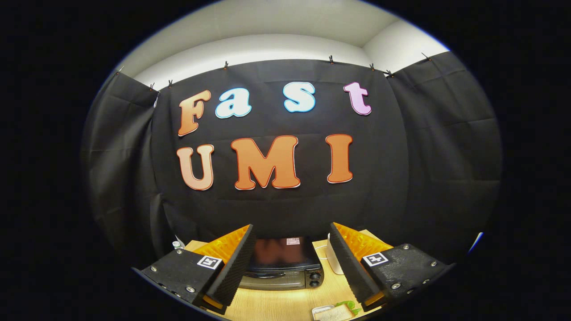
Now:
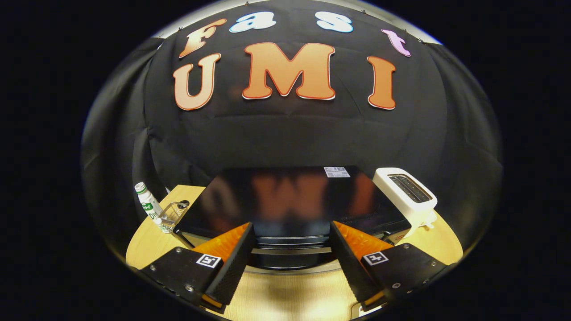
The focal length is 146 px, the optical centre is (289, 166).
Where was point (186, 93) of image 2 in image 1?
[192, 176]
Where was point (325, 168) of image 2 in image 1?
[287, 239]
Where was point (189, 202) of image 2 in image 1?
hidden
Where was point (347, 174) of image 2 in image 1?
[298, 242]
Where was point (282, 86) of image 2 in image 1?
[261, 180]
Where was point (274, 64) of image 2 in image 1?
[254, 161]
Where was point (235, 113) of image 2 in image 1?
[231, 198]
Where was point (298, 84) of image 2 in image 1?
[272, 178]
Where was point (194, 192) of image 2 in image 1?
hidden
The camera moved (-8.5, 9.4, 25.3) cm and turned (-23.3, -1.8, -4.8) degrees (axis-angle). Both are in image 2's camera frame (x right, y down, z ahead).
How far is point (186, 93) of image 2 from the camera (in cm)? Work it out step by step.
Match in image 1: (192, 176)
Lens distortion: too large to triangulate
Depth ≈ 43.9 cm
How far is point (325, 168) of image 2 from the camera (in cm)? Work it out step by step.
Match in image 1: (287, 239)
Lens distortion: too large to triangulate
Depth ≈ 28.8 cm
